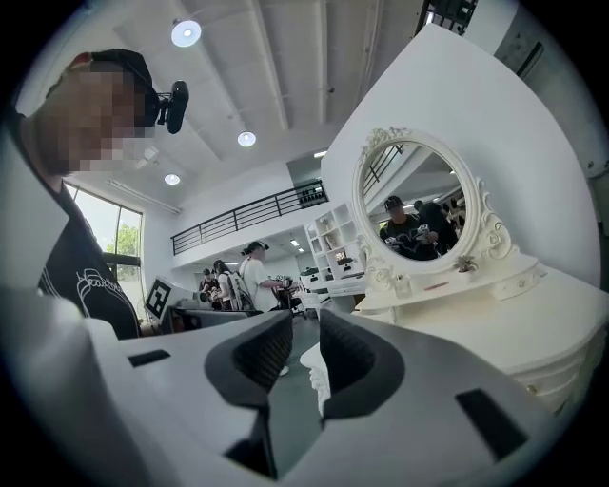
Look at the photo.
Operator: Give the 3D distance separating pixel (x=360, y=201) and pixel (x=326, y=237). Roughly is fine. Reply in plain English.
Robot: Roughly 6 feet in a straight line.
Operator: How far does pixel (x=360, y=201) lie from the point of view of this shot? Roughly is fine. Reply in plain English.
Robot: It's roughly 2 feet from the lens.
Operator: How far does pixel (x=270, y=155) sit from pixel (x=186, y=281)? Roughly is fine. Reply in plain English.
Robot: roughly 18 feet
Operator: Can you tell how far pixel (x=179, y=280) is from the camera? Roughly is fine. Reply in plain English.
Robot: 14 feet.
Operator: Distance of pixel (x=326, y=237) from the lens? Roughly is fine. Reply in plain English.
Robot: Its depth is about 8 feet.
Operator: Where along the depth axis is pixel (x=314, y=296), counting from the camera? Roughly is fine. Reply in plain English.
Robot: It's about 7 feet away.
Operator: Tell me the distance between the camera and pixel (x=270, y=155). Roughly is fine. Reply in plain English.
Robot: That's 15 feet.
